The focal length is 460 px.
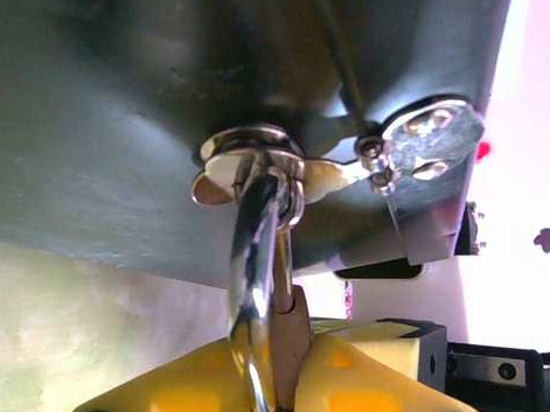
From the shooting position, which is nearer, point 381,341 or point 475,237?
point 381,341

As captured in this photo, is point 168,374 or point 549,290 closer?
point 168,374

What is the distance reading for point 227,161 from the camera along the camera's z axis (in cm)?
6.1

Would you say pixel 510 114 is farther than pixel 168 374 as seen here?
Yes

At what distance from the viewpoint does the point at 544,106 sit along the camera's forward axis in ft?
2.045

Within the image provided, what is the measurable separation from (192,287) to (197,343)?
28 millimetres

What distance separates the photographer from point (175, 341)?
203 millimetres

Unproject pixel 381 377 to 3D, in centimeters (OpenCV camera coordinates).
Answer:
(1.7, 2.8, 7.6)

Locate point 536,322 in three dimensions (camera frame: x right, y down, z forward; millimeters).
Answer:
(338, 151, 598)

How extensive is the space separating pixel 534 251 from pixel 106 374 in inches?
23.67

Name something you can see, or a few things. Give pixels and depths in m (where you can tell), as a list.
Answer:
- starry-night tin [104,78]
- silver shackle [253,265]: 0.059 m

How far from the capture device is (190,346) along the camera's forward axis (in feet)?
0.709

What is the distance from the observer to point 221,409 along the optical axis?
0.067m

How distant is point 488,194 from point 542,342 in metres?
0.201

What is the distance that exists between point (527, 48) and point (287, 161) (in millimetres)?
708

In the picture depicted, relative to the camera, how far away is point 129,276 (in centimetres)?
17.3

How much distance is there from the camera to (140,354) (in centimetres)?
17.8

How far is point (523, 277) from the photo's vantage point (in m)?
0.608
